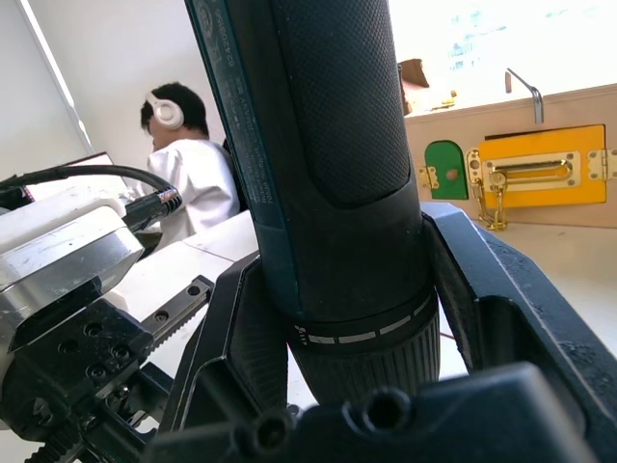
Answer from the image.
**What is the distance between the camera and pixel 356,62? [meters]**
0.061 meters

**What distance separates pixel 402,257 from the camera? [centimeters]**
7.3 centimeters

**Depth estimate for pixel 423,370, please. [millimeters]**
86 millimeters

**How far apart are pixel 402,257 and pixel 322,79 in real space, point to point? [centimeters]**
3.6 centimeters

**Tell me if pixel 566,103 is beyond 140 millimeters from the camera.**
yes

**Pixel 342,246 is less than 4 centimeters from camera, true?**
no

